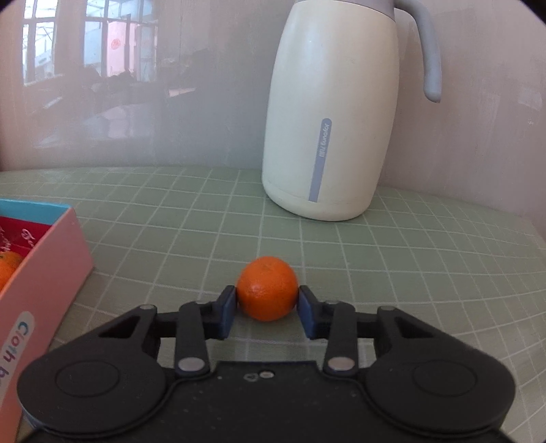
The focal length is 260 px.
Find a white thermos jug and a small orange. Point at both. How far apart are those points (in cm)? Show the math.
White thermos jug: pixel (334, 82), depth ~ 17.2 cm
Small orange: pixel (268, 283), depth ~ 12.2 cm
Difference across the image ~ 15.3 cm
Depth difference = 17.2 - 12.2 = 5.0 cm
Distance = sqrt(difference across the image**2 + depth difference**2) = sqrt(15.3**2 + 5.0**2) = 16.1 cm
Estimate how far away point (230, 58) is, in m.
0.264
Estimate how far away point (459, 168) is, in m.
0.316
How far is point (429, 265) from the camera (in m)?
0.204
